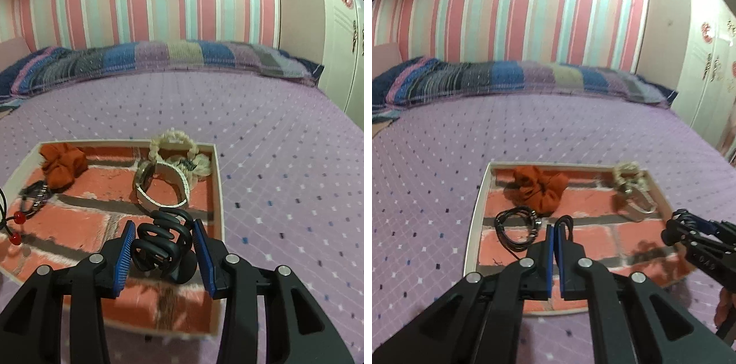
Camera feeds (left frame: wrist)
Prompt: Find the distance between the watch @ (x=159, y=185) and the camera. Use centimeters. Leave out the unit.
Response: 24.5

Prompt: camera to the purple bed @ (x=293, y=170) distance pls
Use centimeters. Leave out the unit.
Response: 27.8

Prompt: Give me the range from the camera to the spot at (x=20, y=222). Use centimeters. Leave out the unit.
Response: 16.2

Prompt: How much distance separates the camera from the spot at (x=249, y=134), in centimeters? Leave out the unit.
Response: 34.6

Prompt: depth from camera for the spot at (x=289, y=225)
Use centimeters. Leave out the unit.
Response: 20.6

